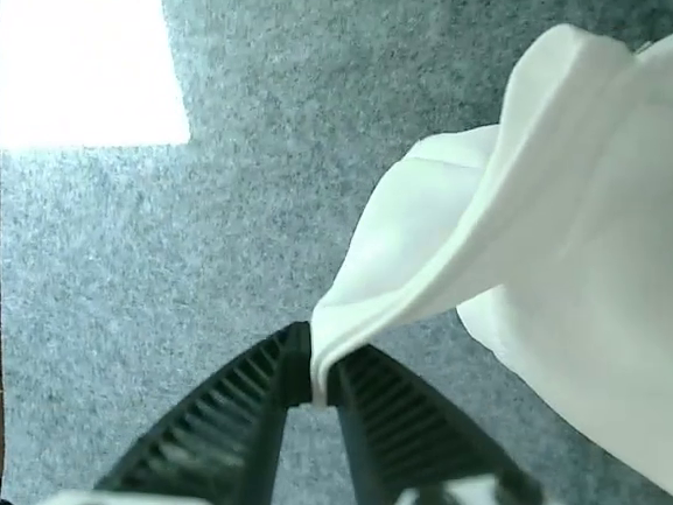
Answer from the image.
| farthest of the surface at column 209, row 49 and the surface at column 628, row 9 | the surface at column 209, row 49 |
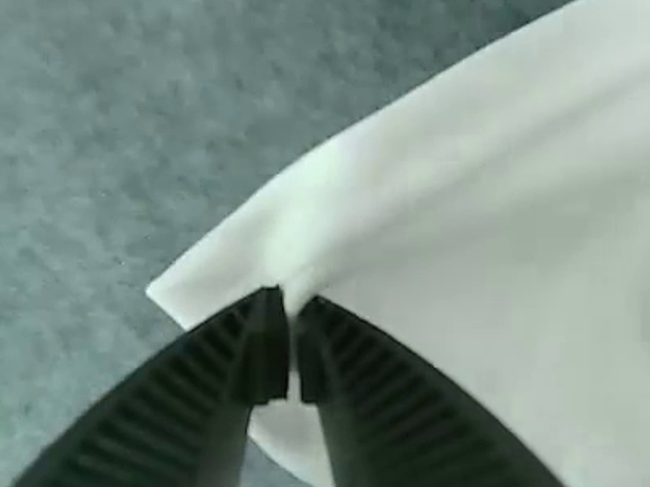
| farthest of the surface at column 276, row 337 and the surface at column 478, row 432 | the surface at column 276, row 337 |
